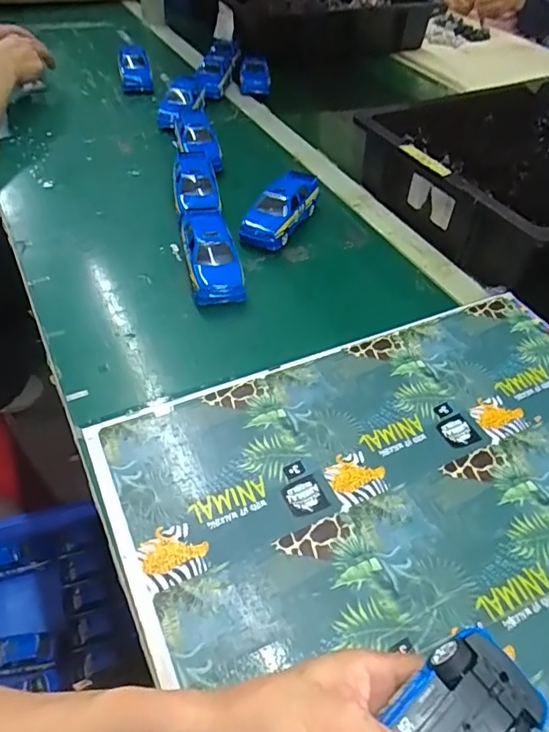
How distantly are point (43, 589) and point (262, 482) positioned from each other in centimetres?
72.3

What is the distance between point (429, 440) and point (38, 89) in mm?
860

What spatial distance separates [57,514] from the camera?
952mm

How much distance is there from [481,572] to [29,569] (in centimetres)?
83.0

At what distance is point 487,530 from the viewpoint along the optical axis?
38.0 cm

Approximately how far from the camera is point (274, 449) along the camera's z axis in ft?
1.373

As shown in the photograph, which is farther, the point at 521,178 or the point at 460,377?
the point at 521,178

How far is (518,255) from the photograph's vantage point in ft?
1.778

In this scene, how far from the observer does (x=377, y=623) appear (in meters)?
0.332

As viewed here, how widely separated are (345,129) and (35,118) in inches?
31.16

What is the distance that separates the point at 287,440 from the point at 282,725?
22.3cm

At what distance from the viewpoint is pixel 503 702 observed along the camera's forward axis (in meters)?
0.250

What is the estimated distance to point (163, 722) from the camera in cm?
24.1

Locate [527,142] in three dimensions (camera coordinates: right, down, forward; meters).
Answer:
(0.328, -0.289, 0.683)

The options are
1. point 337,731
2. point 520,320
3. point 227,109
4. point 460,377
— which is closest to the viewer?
point 337,731

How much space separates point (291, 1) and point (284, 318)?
0.894 metres

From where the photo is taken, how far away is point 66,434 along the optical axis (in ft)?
4.289

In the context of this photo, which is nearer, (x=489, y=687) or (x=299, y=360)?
(x=489, y=687)

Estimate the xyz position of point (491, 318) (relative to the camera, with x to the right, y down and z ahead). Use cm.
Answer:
(22.2, -4.8, 54.0)

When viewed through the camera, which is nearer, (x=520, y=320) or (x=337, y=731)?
(x=337, y=731)

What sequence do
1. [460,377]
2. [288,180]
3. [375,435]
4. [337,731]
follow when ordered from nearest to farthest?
[337,731], [375,435], [460,377], [288,180]

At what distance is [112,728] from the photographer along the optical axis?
246 mm

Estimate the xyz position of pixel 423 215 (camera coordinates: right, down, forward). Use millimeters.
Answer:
(181, -183, 641)
